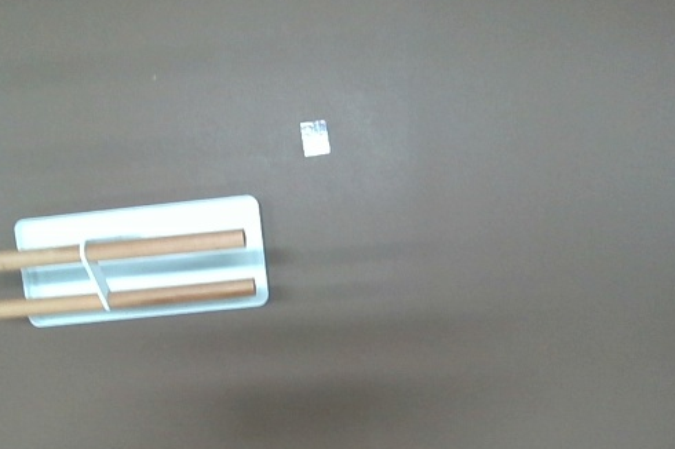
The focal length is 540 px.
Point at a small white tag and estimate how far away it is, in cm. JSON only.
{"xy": [314, 137], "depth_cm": 50.3}
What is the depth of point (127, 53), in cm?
50.2
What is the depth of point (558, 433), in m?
0.53
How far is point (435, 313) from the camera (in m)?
0.52
